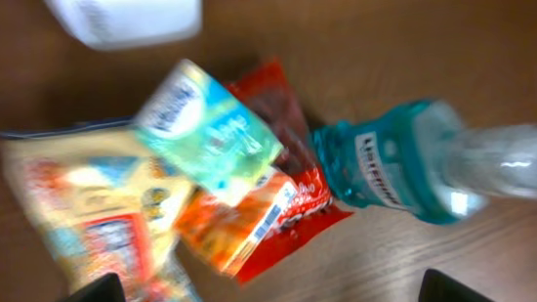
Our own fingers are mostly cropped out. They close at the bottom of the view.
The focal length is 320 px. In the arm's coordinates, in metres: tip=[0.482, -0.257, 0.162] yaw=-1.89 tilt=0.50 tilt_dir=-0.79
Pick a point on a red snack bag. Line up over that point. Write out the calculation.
Red snack bag: pixel (261, 89)
Spot straight below the gripper: (231, 229)
Error right in the image ≈ 0.024 m
Error up in the image ≈ 0.094 m
Image right, in the arm's axes = (cos(yaw), sin(yaw)) = (cos(-1.89), sin(-1.89)) = (-0.314, -0.949)
Image up, in the arm's axes = (-sin(yaw), cos(yaw)) = (0.949, -0.314)
Move = error right × image right + error up × image up = 0.024 × (-0.314, -0.949) + 0.094 × (0.949, -0.314) = (0.082, -0.052) m
Target = tip + move = (0.482, -0.257) + (0.082, -0.052) = (0.564, -0.309) m
Distance to move = √(0.082² + (-0.052)²) = 0.097 m
Lined up before moving (within 0.02 m)? 0.097 ≥ 0.02, so no
